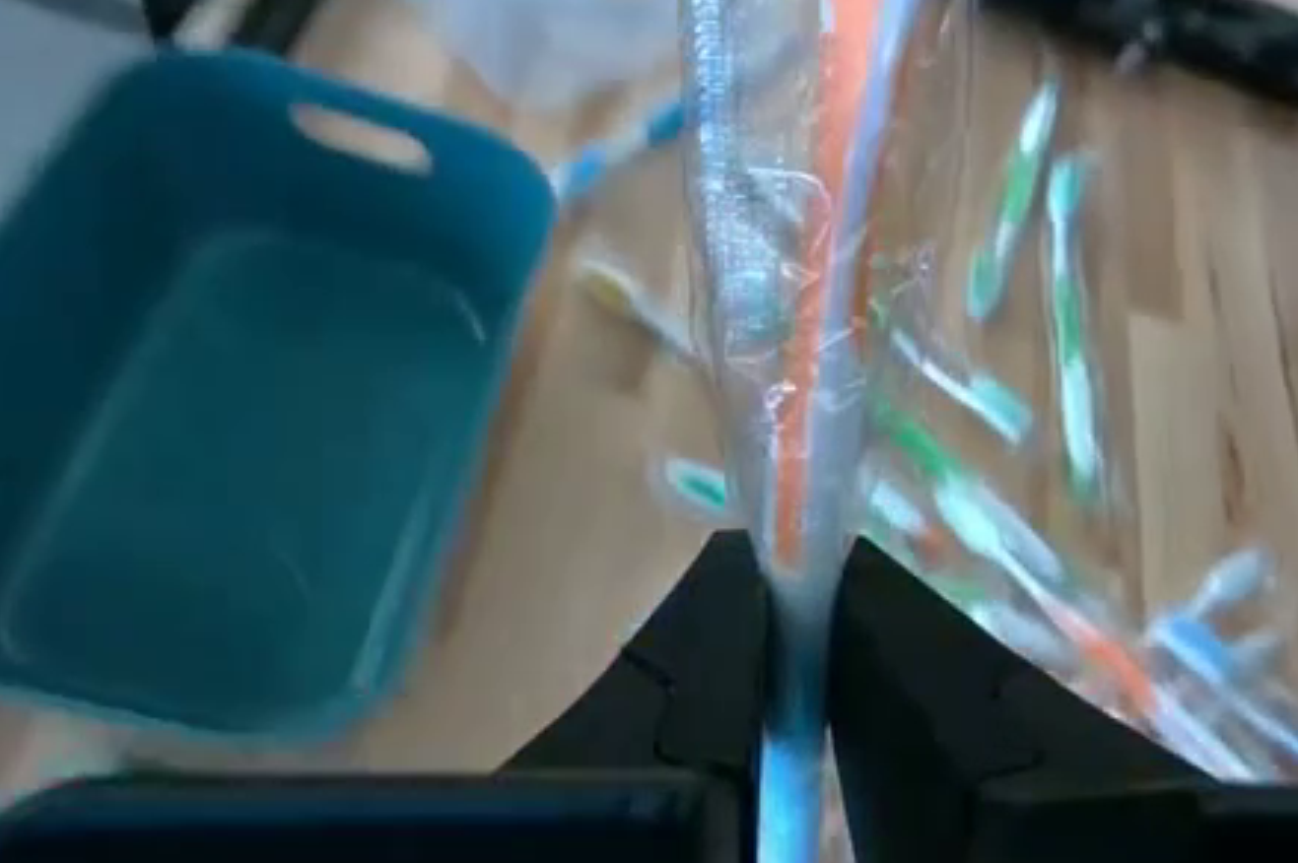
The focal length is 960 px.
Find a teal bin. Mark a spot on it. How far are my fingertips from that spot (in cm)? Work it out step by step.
Where the fingertips would meet: pixel (795, 598), depth ~ 11.0 cm
Teal bin: pixel (125, 521), depth ~ 30.1 cm
Ahead = object depth - fingertip depth = 30.1 - 11.0 = 19.1 cm
Right of the fingertips ~ -19.4 cm
Down from the fingertips ~ 1.0 cm
Distance = sqrt(ahead**2 + right**2 + down**2) = sqrt(19.1**2 + (-19.4)**2 + 1.0**2) = 27.2 cm
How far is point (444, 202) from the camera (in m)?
0.340
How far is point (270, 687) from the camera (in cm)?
29.0
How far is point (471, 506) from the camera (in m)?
0.338
